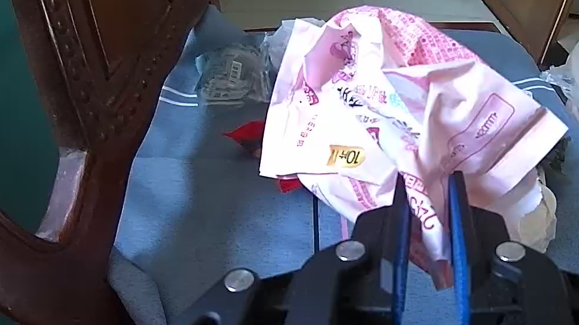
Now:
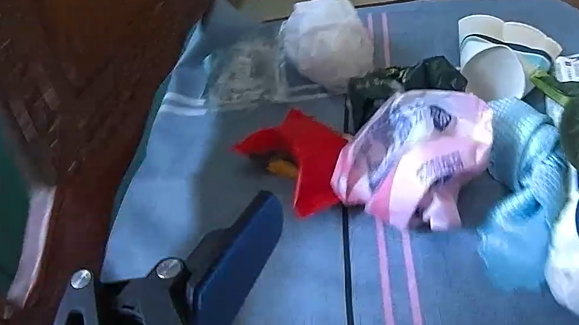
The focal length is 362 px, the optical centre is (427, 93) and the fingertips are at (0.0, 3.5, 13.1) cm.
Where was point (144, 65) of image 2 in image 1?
[155, 59]
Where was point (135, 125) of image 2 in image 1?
[147, 109]
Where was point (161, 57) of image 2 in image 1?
[167, 53]
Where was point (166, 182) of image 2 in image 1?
[161, 160]
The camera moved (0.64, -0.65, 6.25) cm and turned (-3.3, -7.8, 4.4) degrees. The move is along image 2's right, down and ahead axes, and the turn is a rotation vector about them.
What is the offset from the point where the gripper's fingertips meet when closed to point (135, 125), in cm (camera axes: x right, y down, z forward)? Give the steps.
Same point in image 1: (147, 109)
Lens distortion: too large to triangulate
Estimated depth ≈ 16.4 cm
Right of the camera ≈ -17.6 cm
Down from the camera ≈ 1.9 cm
From the fingertips = (right, down, depth) - fingertips = (-17.6, 1.9, 16.4) - (0.0, 3.5, 13.1) = (-17.6, -1.6, 3.3) cm
Between the fingers? no
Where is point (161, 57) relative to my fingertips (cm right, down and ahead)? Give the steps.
Same point in image 1: (167, 53)
Lens distortion: large, but it has little effect on this depth
Without the rotation = (167, 53) rotated by (3.3, 7.8, -4.4) degrees = (231, 53)
Disparity in x = 231 - 161 = 70 px
Pixels from centre = 231 - 427 = -196 px
Depth = (focal length · move right - pixels from centre · move ahead) / disparity = (362 · 0.64 - (-196) · 6.25) / 70 = (231.68 - (-1225)) / 70 = 1456.68 / 70 = 20.8 cm
Right of the camera ≈ -19.3 cm
Down from the camera ≈ -2.6 cm
From the fingertips = (right, down, depth) - fingertips = (-19.3, -2.6, 20.8) - (0.0, 3.5, 13.1) = (-19.3, -6.1, 7.7) cm
Between the fingers? no
